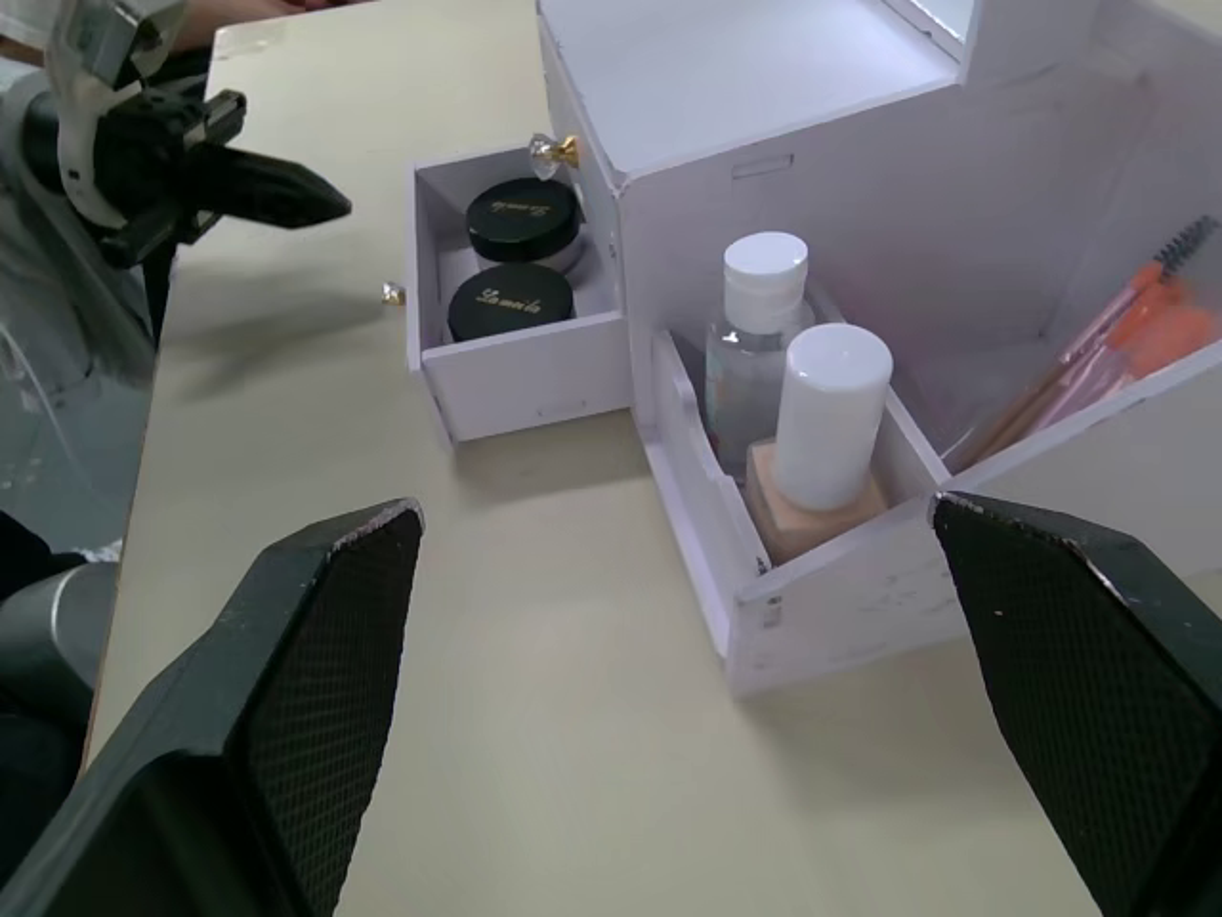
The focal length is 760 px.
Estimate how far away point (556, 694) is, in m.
0.257
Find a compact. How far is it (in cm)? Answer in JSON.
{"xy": [510, 297], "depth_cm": 32.9}
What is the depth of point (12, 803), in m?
0.324
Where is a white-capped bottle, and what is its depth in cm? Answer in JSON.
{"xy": [766, 314], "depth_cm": 22.7}
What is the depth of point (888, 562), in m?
0.201
